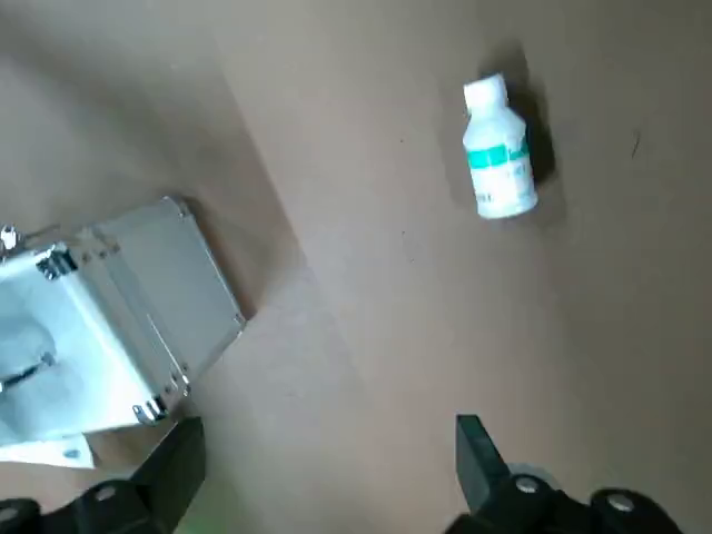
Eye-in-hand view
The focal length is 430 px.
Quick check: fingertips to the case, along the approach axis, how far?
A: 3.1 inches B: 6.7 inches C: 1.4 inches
B: 6.7 inches

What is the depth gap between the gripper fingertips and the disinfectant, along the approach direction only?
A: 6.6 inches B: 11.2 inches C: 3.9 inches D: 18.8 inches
A: 6.6 inches

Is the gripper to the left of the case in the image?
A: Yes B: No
B: No

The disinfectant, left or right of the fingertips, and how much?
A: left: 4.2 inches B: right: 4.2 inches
B: right: 4.2 inches

